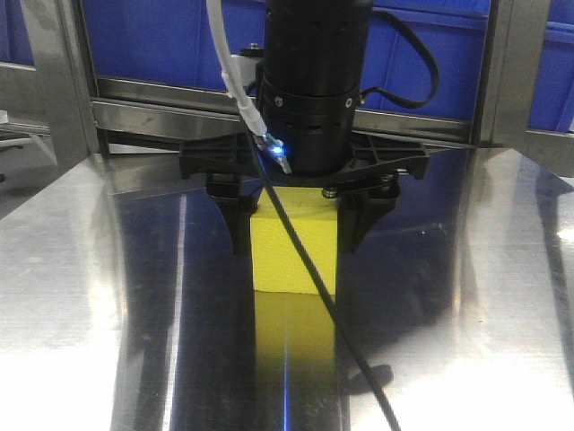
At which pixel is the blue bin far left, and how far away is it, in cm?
(15, 43), 69.9 cm
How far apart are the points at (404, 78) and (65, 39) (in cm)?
49.6
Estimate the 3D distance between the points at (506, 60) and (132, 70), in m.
0.567
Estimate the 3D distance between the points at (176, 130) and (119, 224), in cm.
20.3
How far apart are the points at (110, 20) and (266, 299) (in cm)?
57.4
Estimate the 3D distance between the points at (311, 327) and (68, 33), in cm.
52.8
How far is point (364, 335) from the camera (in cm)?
35.1
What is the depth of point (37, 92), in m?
0.674
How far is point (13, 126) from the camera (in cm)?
72.2
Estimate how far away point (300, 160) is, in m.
0.263
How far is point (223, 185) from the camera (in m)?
0.293
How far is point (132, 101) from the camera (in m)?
0.680
